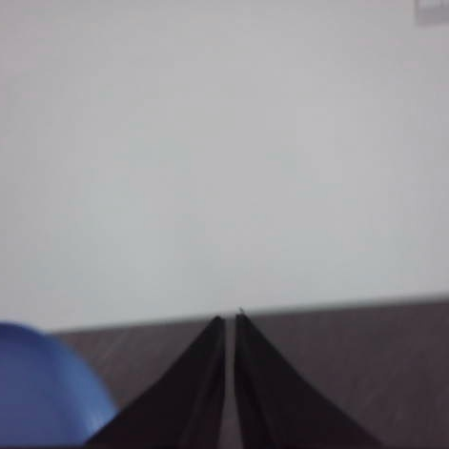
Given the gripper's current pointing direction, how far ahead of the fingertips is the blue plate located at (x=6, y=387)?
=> 0.181 meters.
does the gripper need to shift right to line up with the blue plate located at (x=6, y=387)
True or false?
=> False.
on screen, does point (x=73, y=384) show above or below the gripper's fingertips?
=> Below.
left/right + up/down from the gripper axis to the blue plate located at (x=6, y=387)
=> Left: 0.184 meters, then down: 0.180 meters.
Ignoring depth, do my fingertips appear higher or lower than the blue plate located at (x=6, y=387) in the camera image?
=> Higher.
